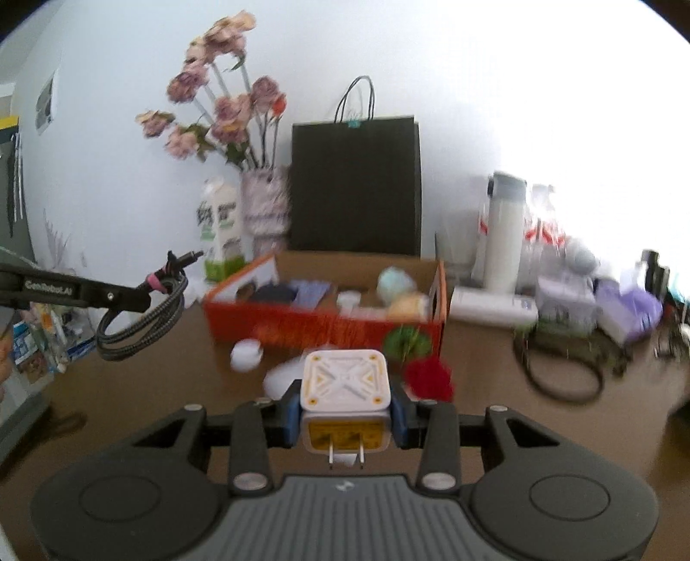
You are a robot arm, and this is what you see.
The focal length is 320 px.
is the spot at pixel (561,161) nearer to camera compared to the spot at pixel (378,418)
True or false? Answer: false
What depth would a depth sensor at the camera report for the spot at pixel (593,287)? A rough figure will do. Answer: about 0.51m
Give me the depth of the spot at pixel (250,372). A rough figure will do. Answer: about 0.39m
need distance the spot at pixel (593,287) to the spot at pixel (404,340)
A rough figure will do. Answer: about 0.47m
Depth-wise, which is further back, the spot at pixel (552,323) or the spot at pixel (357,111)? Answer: the spot at pixel (357,111)
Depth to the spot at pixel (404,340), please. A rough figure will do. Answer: about 0.37m
